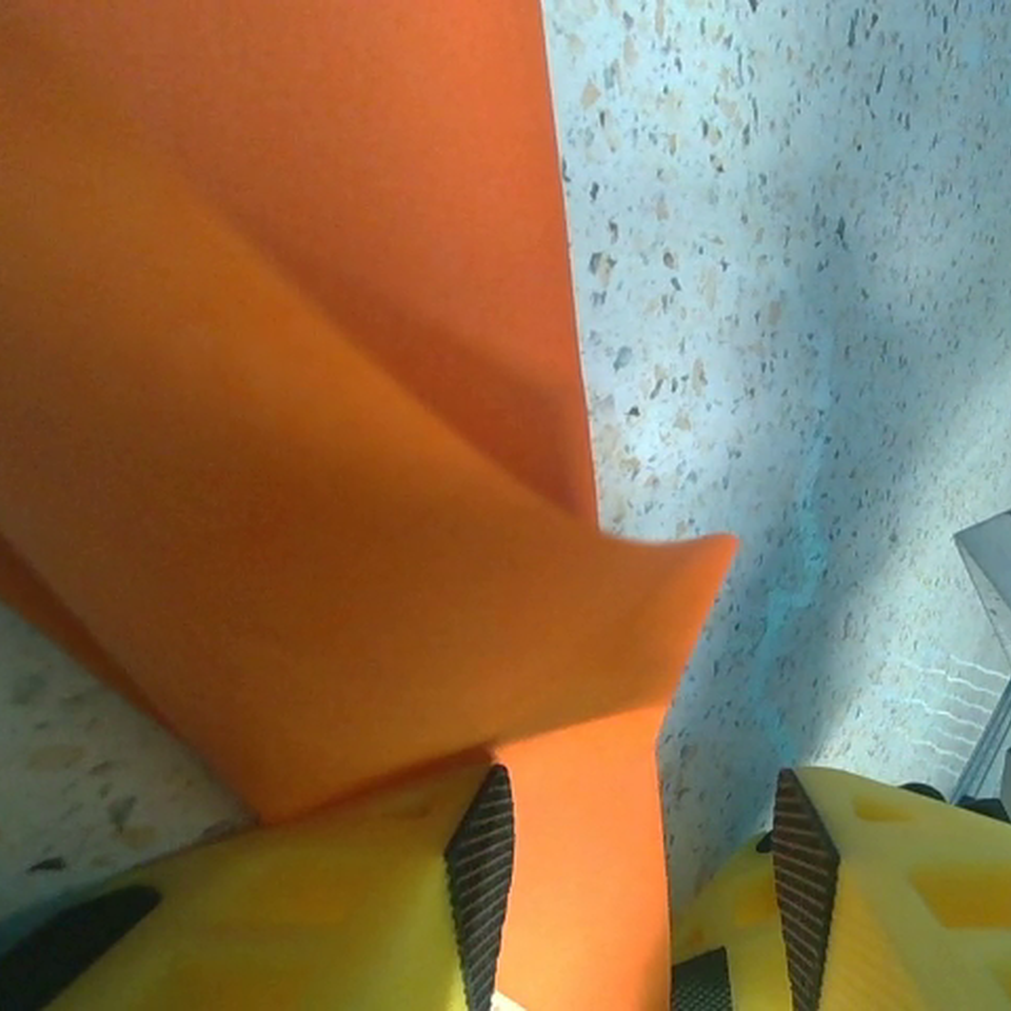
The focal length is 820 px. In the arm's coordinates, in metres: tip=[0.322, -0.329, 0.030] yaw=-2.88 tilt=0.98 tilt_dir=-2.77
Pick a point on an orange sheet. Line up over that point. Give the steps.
Orange sheet: at (272, 527)
Going straight down, the gripper lands at: (541, 757)
Gap right in the picture ≈ -0.027 m
Gap up in the picture ≈ 0.039 m
Picture right, in the arm's axes = (cos(yaw), sin(yaw)) = (cos(-2.88), sin(-2.88)) = (-0.966, -0.259)
Picture up, in the arm's axes = (-sin(yaw), cos(yaw)) = (0.259, -0.966)
Move = gap right * picture right + gap up * picture up = -0.027 * (-0.966, -0.259) + 0.039 * (0.259, -0.966) = (0.036, -0.031) m
Target = tip + move = (0.322, -0.329) + (0.036, -0.031) = (0.358, -0.360) m
Distance to move = sqrt(0.036^2 + (-0.031)^2) = 0.048 m
Lined up before the move (within 0.02 m)? 0.048 >= 0.02, so no
